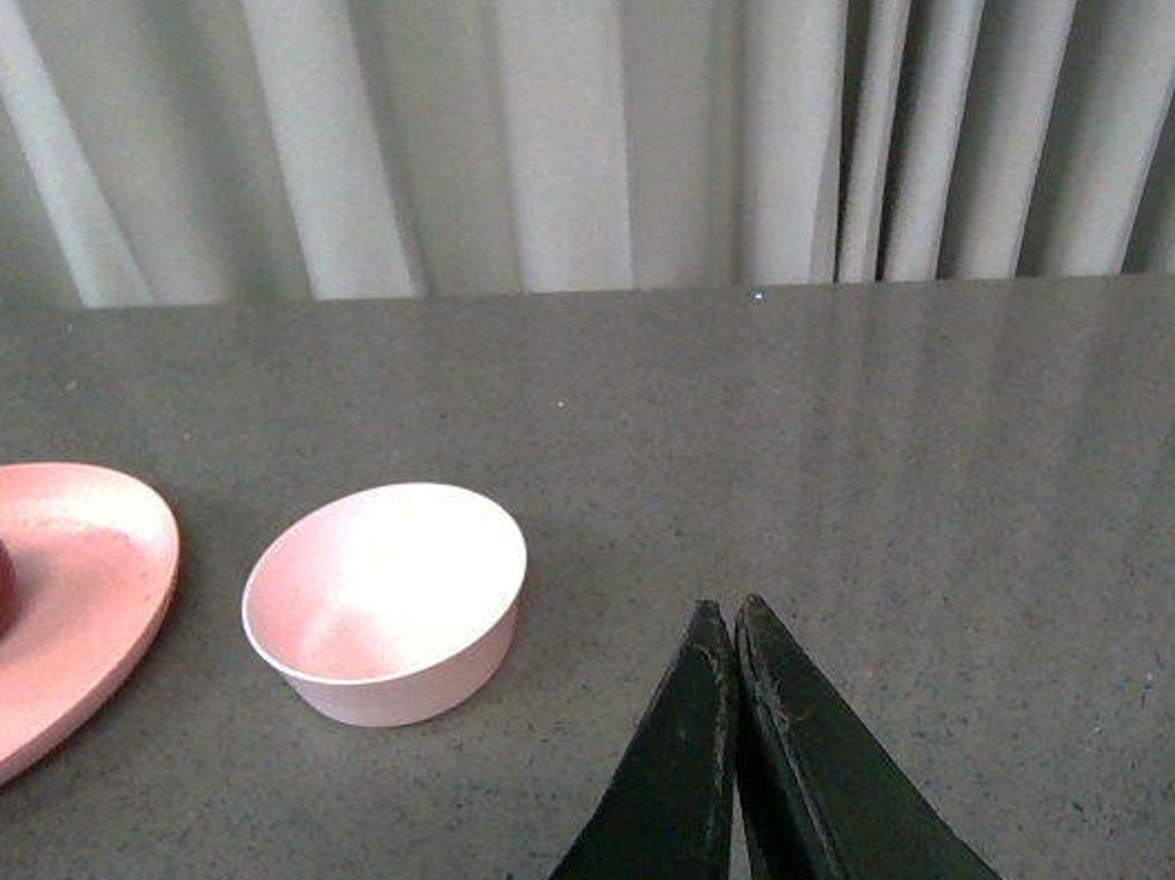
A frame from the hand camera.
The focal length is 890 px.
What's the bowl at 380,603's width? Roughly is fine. approx. 12 centimeters
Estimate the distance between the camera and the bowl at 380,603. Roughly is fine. approx. 43 centimeters
